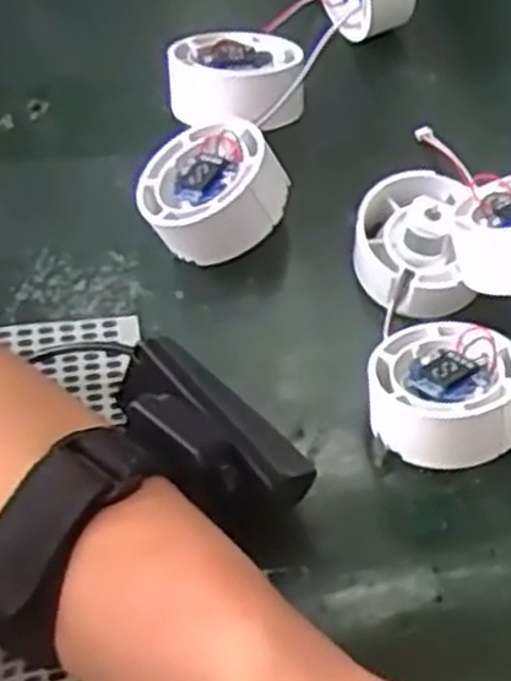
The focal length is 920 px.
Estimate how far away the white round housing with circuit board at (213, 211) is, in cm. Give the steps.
Edge pixels: (154, 232), (274, 152)
True span ≈ 5.6 cm
Span in the image = √((274 - 154)² + (232 - 152)²) = 144 px
Depth = focal length · true span / span in the image = 920 · 5.6 / 144 = 35.8 cm
